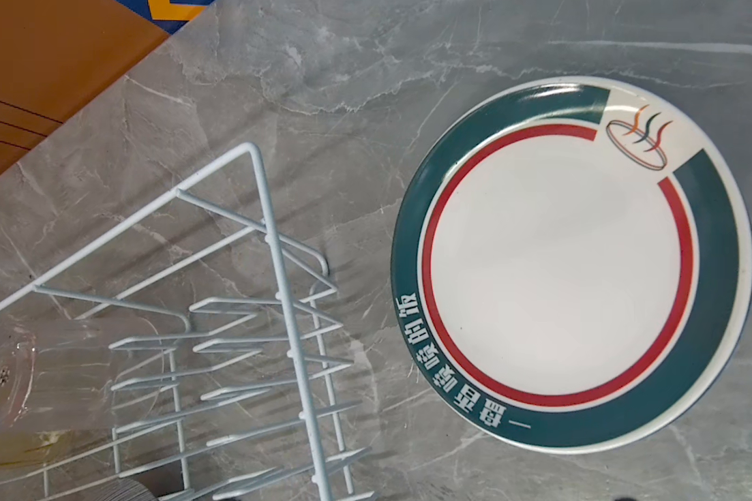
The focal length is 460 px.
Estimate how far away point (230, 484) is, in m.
0.358
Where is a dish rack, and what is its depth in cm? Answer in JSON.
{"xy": [247, 431], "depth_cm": 34.1}
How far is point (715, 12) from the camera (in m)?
0.249
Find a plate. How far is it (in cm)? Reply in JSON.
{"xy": [574, 251], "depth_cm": 24.9}
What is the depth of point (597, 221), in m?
0.245
